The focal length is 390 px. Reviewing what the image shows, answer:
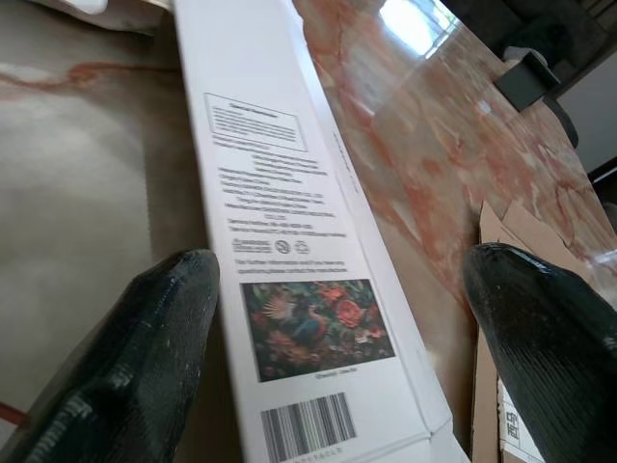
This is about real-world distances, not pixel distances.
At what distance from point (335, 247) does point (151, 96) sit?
105mm

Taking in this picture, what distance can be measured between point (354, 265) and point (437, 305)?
0.262 feet

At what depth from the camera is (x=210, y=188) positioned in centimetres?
13.5

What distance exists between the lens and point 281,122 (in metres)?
0.174

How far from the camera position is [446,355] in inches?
7.52

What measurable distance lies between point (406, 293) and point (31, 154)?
169mm

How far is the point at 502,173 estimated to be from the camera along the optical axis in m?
0.390

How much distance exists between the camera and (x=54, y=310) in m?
0.109

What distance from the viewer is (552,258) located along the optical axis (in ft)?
1.056

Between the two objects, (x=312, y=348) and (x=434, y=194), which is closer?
(x=312, y=348)

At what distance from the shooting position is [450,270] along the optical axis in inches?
9.24

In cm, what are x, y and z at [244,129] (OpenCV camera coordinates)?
(-2.7, -4.0, 15.7)

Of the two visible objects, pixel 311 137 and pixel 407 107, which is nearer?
pixel 311 137

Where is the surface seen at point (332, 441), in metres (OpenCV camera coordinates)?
(0.006, 0.060, 0.110)

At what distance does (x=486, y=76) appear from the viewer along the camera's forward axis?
1.961ft

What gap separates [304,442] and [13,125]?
0.452ft

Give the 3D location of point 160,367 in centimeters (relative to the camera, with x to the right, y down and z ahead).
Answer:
(-2.5, 2.3, 6.4)

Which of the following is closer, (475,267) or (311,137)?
(475,267)

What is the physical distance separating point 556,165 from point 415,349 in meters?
0.527

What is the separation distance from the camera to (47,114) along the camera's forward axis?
140mm

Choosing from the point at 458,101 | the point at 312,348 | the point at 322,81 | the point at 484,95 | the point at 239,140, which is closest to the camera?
the point at 312,348

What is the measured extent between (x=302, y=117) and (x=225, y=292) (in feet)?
0.342

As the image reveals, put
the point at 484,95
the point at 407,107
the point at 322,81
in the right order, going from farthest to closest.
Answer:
the point at 484,95, the point at 407,107, the point at 322,81
